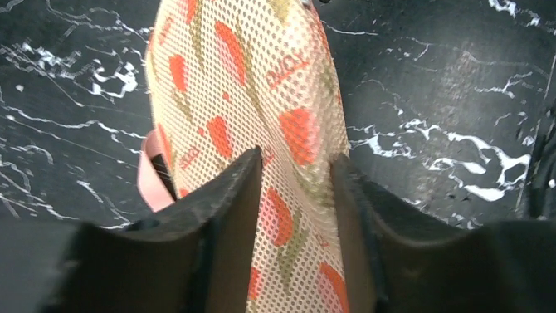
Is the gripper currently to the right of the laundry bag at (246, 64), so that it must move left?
Yes
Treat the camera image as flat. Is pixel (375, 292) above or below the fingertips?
Below
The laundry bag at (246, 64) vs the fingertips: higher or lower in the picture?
Higher
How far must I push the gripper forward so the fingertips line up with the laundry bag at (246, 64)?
3 cm
